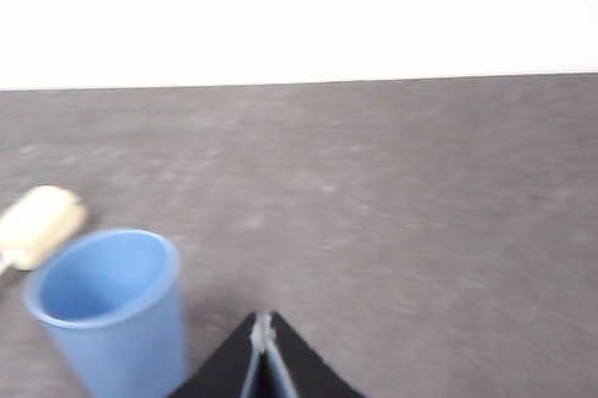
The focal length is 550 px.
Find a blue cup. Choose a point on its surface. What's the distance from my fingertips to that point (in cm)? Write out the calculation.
Where the fingertips would meet: at (263, 326), depth ≈ 13.4 cm
Blue cup: at (104, 297), depth ≈ 36.5 cm
Forward = object depth − fingertip depth = 36.5 − 13.4 = 23.1 cm
Right of the fingertips ≈ -10.5 cm
Down from the fingertips ≈ 2.6 cm
Straight-line distance = √(forward² + right² + down²) = √(23.1² + (-10.5)² + 2.6²) = 25.5 cm
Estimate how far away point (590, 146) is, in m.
0.547
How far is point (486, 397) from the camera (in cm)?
33.6
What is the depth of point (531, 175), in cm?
52.0
